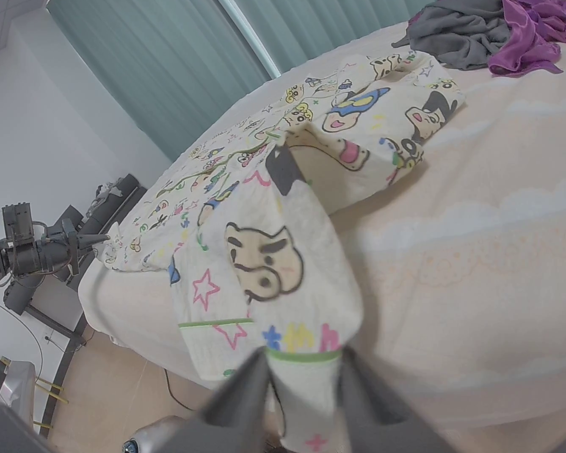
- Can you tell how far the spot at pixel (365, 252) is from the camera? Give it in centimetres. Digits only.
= 9.4
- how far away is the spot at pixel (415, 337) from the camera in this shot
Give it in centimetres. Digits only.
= 6.7
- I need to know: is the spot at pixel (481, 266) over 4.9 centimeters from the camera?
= yes
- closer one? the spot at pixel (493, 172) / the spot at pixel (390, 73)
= spot at pixel (493, 172)
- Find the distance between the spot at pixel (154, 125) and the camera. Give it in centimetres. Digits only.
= 199.5
